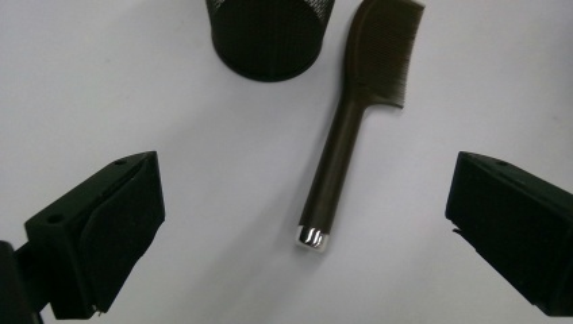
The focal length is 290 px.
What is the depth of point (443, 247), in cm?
18.8
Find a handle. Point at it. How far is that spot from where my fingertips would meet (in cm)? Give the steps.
Where the fingertips would meet: pixel (312, 167), depth ~ 11.2 cm
Handle: pixel (315, 224), depth ~ 16.4 cm
Ahead = object depth - fingertip depth = 16.4 - 11.2 = 5.2 cm
Right of the fingertips ~ 0.6 cm
Down from the fingertips ~ 3.3 cm
Distance = sqrt(ahead**2 + right**2 + down**2) = sqrt(5.2**2 + 0.6**2 + 3.3**2) = 6.2 cm
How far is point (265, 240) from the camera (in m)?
0.179
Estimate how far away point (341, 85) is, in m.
0.216
